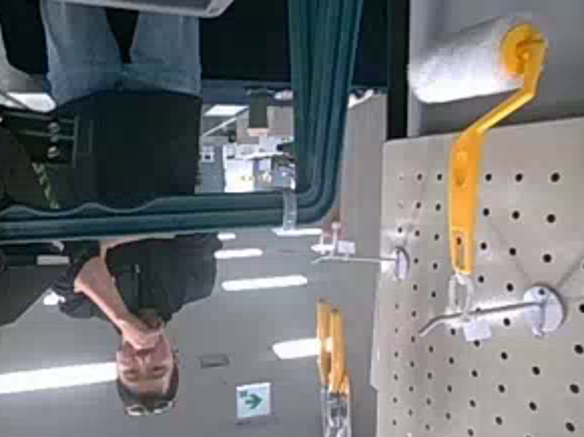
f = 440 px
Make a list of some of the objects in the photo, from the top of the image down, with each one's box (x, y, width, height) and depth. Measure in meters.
yellow paint roller: [409, 14, 137, 263], 0.238 m
metal pegboard hook: [313, 249, 98, 32], 0.480 m
metal clamp: [419, 285, 147, 56], 0.314 m

